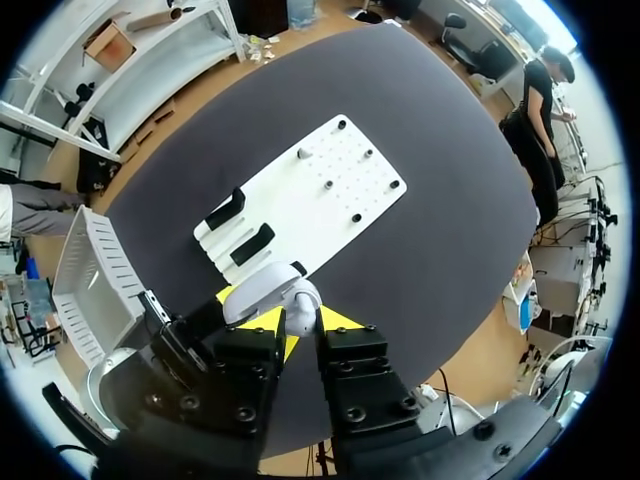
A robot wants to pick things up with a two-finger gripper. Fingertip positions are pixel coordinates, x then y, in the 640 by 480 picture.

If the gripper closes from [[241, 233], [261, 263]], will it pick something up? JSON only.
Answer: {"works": true}

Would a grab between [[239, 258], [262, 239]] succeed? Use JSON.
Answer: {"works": false, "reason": "too_narrow"}

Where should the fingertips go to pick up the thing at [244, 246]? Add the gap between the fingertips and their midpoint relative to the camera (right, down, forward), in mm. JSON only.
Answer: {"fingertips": [[246, 233], [265, 257]], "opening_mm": 42, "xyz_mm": [-70, 16, 280]}

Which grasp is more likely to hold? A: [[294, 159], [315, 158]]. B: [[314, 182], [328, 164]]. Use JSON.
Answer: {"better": "A", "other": "misses"}

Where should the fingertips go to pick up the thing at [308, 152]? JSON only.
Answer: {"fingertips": [[293, 142], [316, 175]]}

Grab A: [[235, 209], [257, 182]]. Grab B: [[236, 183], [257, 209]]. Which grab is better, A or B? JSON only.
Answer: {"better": "B", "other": "finger_hits_object"}

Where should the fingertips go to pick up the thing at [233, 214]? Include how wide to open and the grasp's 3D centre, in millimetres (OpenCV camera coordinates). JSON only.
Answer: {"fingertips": [[221, 200], [238, 223]], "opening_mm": 43, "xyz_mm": [-108, -30, 281]}

